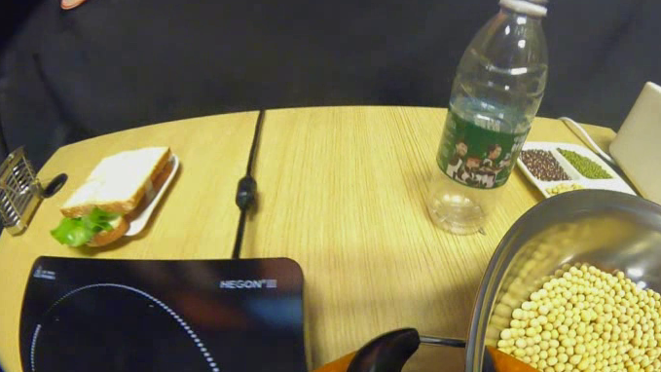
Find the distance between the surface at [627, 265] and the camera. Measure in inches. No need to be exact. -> 6 in
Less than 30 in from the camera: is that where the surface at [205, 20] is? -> yes
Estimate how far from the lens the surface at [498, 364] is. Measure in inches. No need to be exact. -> 4 in
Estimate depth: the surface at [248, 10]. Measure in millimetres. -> 340 mm
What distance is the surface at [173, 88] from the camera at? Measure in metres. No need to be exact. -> 0.43 m
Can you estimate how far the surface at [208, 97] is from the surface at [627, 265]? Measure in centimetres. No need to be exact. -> 56 cm
